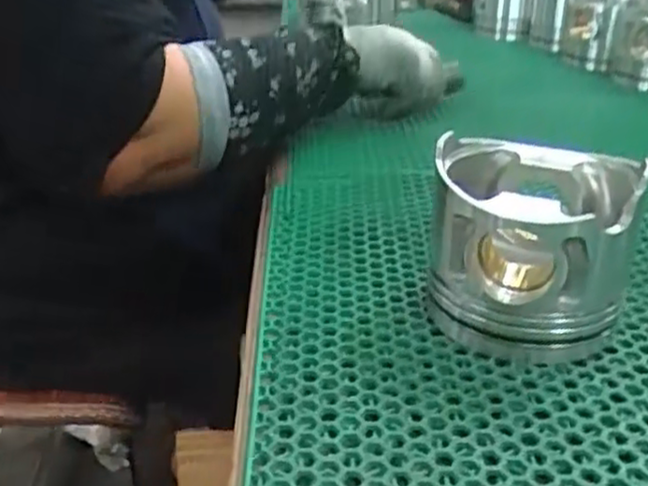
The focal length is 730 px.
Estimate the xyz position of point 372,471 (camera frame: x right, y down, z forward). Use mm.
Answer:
(22, 102, 323)

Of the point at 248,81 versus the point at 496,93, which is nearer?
the point at 248,81

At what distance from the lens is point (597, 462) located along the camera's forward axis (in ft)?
1.060

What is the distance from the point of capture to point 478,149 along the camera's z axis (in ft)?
1.428

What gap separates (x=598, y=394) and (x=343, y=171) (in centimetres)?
31.8

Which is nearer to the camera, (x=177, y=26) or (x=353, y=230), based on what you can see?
(x=353, y=230)

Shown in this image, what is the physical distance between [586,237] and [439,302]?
0.325 feet

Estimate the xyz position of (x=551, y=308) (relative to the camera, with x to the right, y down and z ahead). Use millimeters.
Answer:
(117, 34, 372)

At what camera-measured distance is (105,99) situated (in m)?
0.547

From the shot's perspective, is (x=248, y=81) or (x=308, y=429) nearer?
(x=308, y=429)

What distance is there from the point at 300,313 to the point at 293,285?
0.116ft

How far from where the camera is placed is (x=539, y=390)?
1.212ft

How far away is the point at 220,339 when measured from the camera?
2.378 ft

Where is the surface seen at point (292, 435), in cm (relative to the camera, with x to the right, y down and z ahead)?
(-1.5, 9.1, 34.3)

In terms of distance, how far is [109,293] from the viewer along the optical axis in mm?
720

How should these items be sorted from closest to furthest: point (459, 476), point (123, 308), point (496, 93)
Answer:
point (459, 476)
point (123, 308)
point (496, 93)

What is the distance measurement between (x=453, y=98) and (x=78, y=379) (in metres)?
0.536

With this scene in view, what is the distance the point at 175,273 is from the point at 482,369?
0.407m

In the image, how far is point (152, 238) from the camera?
2.300 feet

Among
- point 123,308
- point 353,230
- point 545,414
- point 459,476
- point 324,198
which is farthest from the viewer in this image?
point 123,308

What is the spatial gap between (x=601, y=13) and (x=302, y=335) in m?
0.753

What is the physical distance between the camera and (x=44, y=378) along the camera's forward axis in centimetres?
86.4

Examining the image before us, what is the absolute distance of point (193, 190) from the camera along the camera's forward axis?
0.717 meters
